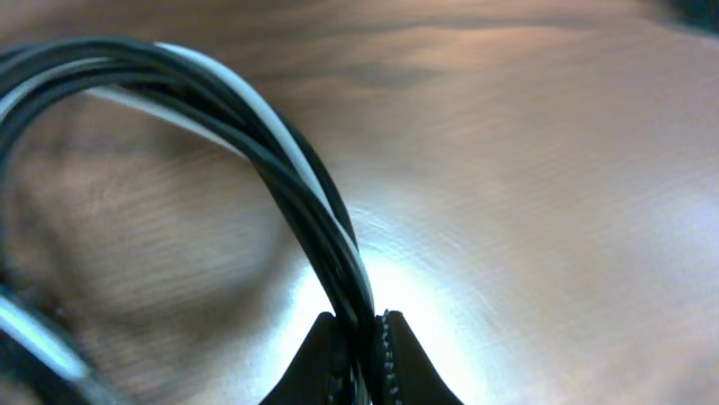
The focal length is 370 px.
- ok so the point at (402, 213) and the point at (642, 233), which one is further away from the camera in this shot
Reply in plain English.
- The point at (642, 233) is deeper.
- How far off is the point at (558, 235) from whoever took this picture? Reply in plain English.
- It's 18.9 centimetres away.
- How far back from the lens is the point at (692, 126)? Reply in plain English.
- Estimated at 19.5 centimetres.
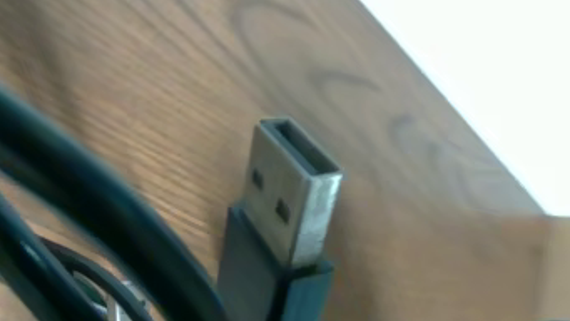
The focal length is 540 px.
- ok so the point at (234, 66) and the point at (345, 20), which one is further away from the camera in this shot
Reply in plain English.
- The point at (345, 20) is deeper.
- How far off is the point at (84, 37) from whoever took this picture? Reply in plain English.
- It's 30.8 centimetres away.
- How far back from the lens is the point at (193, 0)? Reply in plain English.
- Estimated at 37.3 centimetres.
